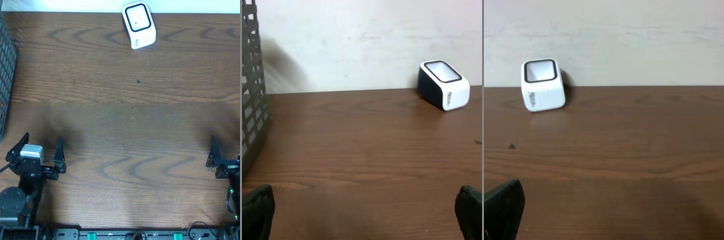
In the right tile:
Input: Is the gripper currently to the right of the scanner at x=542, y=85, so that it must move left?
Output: yes
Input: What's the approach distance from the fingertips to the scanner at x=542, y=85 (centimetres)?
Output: 38.3 centimetres
